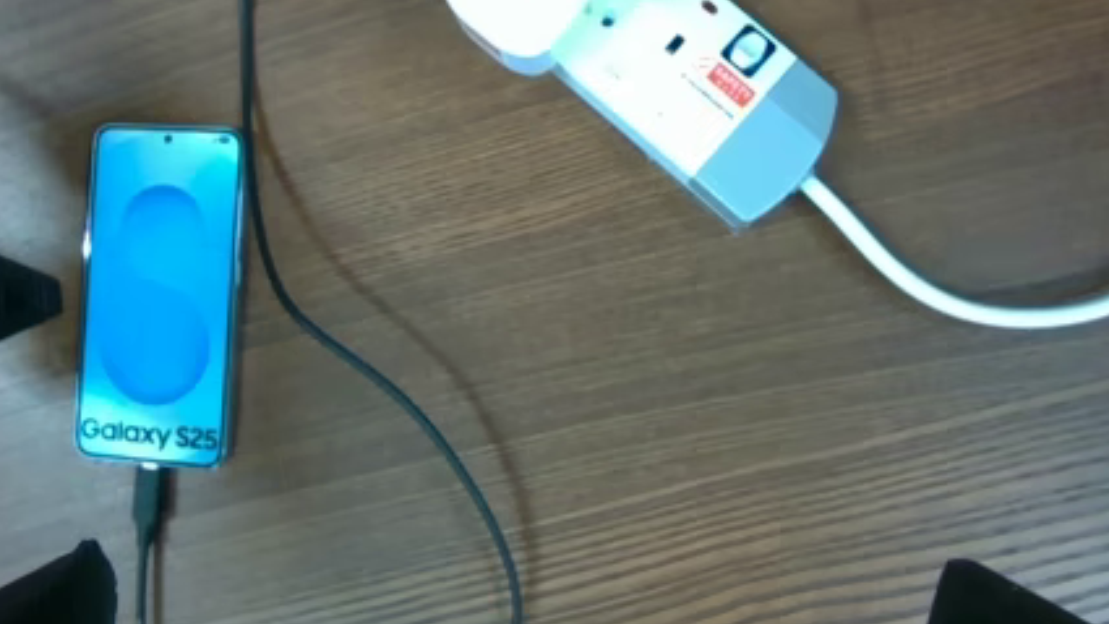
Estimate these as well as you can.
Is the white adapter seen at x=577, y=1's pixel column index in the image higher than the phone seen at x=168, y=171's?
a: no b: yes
b
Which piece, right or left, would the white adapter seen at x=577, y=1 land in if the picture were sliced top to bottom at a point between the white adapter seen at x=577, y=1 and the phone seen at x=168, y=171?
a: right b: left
a
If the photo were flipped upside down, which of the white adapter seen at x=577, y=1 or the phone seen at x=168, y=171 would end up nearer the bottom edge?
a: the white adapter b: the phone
a
